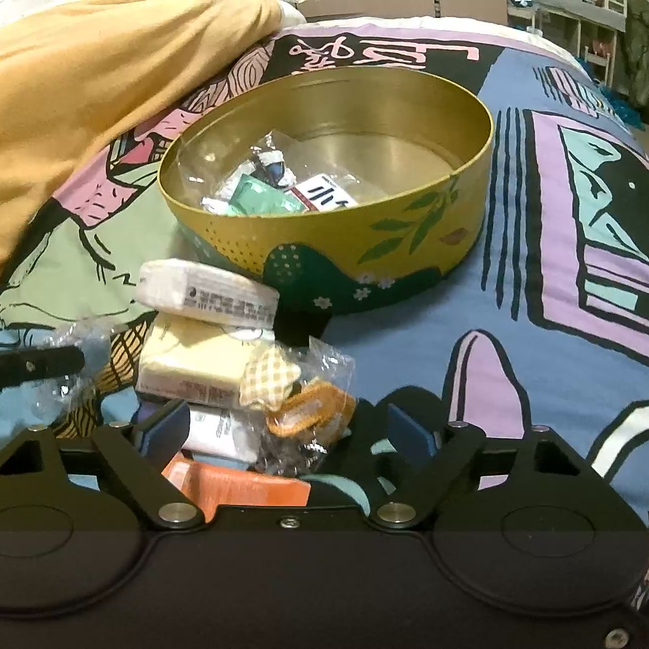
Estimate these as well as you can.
Prompt: From where the camera stands, is the orange packet at (241,487) or the small white packet at (221,434) closer?
Response: orange packet

Prompt: Camera distance of the mustard blanket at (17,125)? Answer in cm. Leave out the unit.
Response: 37.5

Prompt: length the white tissue pack at (206,295) please
Answer in cm. Leave out the unit.
Response: 8.5

Prompt: the orange-tan clip vs the round yellow tin, which is further away
Response: round yellow tin

Prompt: Would the white tissue pack at (206,295) go between two walls 5 cm apart?
Response: Yes

Prompt: Say the depth of the white tissue pack at (206,295). Answer in cm. Leave out the unit.
Response: 19.2

